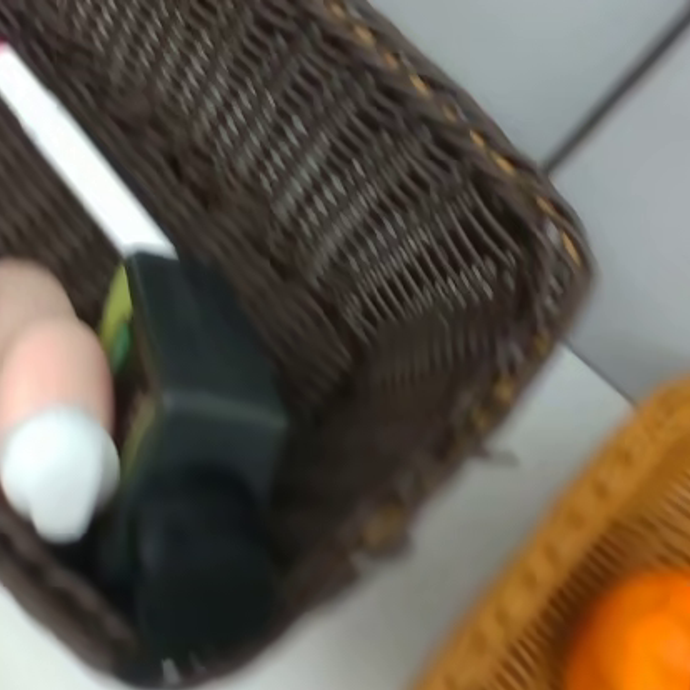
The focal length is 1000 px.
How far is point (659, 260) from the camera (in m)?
0.33
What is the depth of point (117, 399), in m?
0.26
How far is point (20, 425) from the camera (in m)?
0.23
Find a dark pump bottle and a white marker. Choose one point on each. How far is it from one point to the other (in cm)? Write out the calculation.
Dark pump bottle: at (182, 542), depth: about 22.5 cm
White marker: at (57, 134), depth: about 35.7 cm
Gap in the image plane: about 13.8 cm
Depth gap = 35.7 - 22.5 = 13.2 cm
Straight-line distance = sqrt(gap in the image plane^2 + depth gap^2) = sqrt(13.8^2 + 13.2^2) = 19.1 cm
